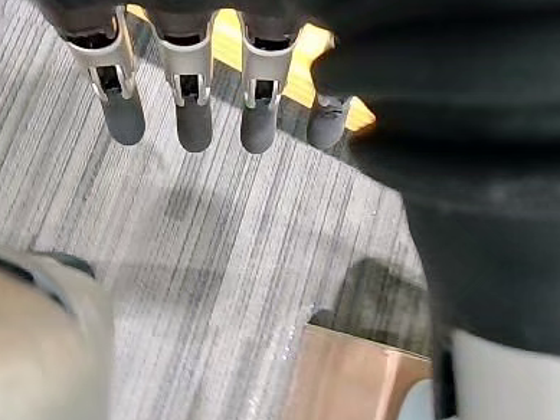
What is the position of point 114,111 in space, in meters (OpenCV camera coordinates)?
(-0.061, -0.036, 0.154)

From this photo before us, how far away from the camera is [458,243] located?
6.1 centimetres

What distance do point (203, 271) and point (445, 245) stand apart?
54.5cm

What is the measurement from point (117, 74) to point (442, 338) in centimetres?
12.3

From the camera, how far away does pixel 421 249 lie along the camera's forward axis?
6.9 cm

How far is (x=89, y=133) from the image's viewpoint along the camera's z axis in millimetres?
535

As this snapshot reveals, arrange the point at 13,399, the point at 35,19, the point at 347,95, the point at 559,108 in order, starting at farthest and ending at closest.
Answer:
1. the point at 35,19
2. the point at 13,399
3. the point at 347,95
4. the point at 559,108

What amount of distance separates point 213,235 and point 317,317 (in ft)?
0.67

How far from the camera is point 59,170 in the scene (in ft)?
1.70

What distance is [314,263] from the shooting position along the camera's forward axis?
0.66 m

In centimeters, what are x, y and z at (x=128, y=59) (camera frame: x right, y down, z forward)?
(-4.9, -4.8, 13.6)

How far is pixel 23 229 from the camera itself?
0.49 m

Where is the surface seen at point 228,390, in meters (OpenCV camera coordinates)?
(-0.071, 0.247, 0.589)

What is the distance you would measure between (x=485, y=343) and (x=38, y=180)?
55.0 centimetres

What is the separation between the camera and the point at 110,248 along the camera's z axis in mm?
535

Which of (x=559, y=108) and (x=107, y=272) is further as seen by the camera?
(x=107, y=272)

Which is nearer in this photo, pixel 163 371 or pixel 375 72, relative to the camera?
pixel 375 72

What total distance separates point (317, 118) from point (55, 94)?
484mm

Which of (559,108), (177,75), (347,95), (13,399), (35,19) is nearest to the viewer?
(559,108)

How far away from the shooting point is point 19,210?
494 millimetres

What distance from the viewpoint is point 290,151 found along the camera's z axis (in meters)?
0.66

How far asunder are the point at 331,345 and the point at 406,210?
546mm

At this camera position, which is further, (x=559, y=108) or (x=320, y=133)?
(x=320, y=133)
